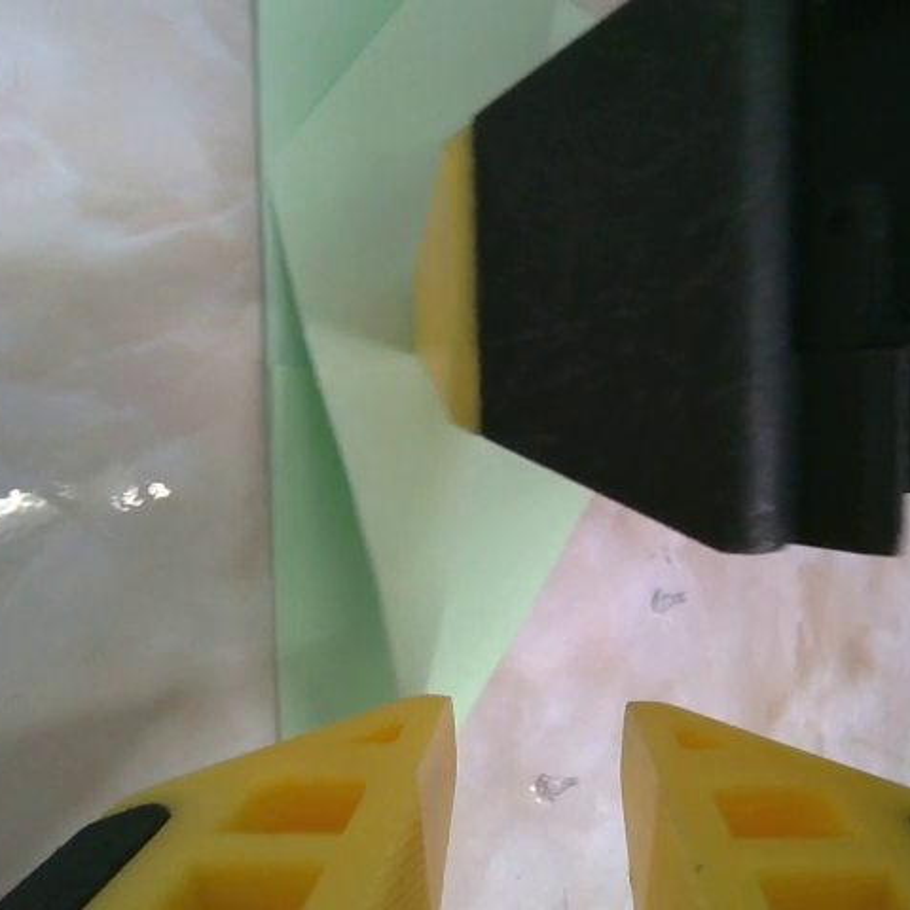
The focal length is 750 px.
tool tip to the pale green paper near column 465, row 522 along axis - 5.2 cm.
the pale green paper near column 465, row 522 left-right offset - Left 1.4 cm.
